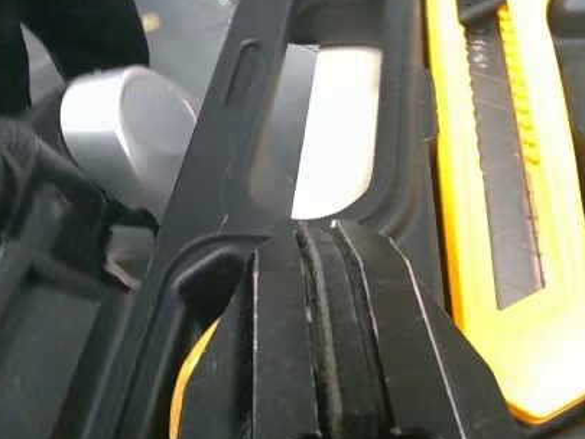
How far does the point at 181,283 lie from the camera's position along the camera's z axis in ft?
0.353

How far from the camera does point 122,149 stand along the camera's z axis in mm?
311

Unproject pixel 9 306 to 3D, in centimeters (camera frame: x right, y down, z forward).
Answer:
(-4.5, 1.4, 9.1)

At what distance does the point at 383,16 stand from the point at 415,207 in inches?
2.60

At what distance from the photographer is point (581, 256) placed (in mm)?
106

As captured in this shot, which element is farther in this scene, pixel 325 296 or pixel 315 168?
pixel 315 168

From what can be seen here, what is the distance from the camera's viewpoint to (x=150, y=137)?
32.7cm

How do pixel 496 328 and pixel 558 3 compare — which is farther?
pixel 558 3

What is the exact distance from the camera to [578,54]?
145mm

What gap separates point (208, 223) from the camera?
0.113 metres

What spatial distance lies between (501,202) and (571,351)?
32 mm

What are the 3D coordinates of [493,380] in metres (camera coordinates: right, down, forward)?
(0.022, 0.018, 0.065)

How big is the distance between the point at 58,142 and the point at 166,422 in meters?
0.254

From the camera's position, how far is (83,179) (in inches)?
11.06

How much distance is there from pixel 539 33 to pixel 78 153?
25.4 cm

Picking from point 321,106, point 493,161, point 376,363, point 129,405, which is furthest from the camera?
point 321,106

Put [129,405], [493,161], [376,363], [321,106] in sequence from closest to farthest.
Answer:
[376,363]
[129,405]
[493,161]
[321,106]

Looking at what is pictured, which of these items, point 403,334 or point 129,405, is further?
point 129,405

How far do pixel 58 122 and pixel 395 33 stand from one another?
0.239 metres

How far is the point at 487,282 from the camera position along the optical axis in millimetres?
107

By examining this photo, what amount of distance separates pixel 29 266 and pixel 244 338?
0.156 ft

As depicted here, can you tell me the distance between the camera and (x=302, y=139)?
145mm

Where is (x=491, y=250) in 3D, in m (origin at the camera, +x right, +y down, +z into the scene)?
(0.038, 0.006, 0.110)
